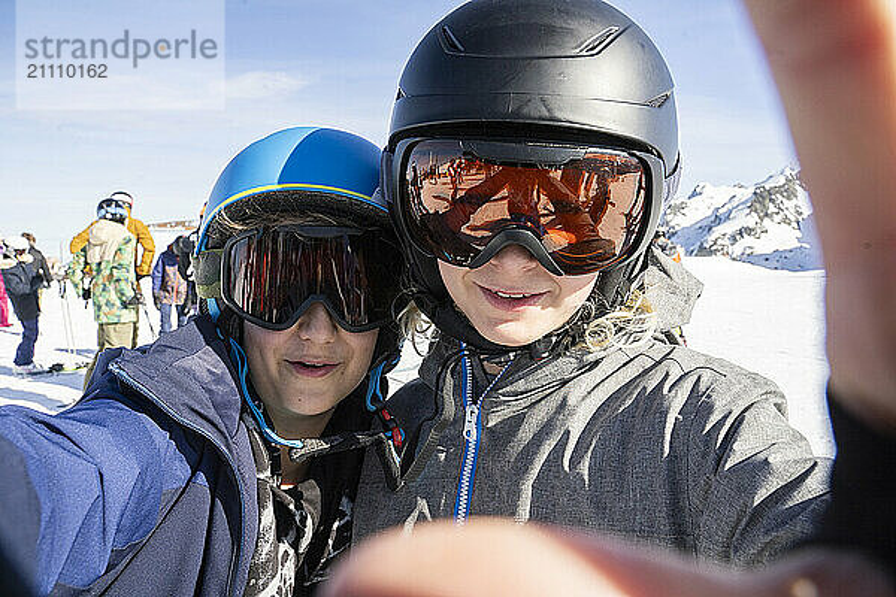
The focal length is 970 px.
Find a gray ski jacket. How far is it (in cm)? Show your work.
Position in the image: (605, 451)
Edges: (368, 451), (829, 469)
Apparent size = sqrt((829 - 368)**2 + (469 - 451)**2) = 461 px
Actual size ~ 31.8 cm
Distance = focal length * actual size / apparent size = 970 * 31.8 / 461 = 66.9 cm
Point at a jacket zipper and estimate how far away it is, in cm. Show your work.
Position in the image: (471, 435)
Edges: (462, 524), (465, 344)
Apparent size = sqrt((465 - 462)**2 + (524 - 344)**2) = 180 px
Actual size ~ 13.4 cm
Distance = focal length * actual size / apparent size = 970 * 13.4 / 180 = 72.2 cm
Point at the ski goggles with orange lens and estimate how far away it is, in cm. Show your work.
Position in the image: (524, 202)
Edges: (399, 193), (656, 211)
Apparent size = sqrt((656 - 399)**2 + (211 - 193)**2) = 258 px
Actual size ~ 19.5 cm
Distance = focal length * actual size / apparent size = 970 * 19.5 / 258 = 73.3 cm
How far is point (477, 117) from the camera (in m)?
0.718
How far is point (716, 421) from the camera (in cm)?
61.9
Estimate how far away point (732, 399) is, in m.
0.630
